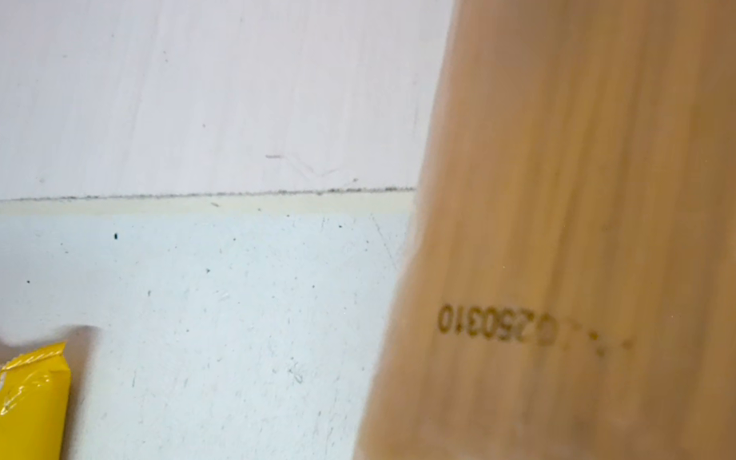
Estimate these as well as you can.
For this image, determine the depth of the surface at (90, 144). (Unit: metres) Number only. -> 0.190
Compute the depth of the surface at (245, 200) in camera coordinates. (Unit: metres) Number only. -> 0.153
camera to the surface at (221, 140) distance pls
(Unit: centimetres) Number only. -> 15.9
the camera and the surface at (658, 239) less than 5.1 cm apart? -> no
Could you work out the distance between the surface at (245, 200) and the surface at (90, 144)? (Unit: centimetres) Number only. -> 7.3
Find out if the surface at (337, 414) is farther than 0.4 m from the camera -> no
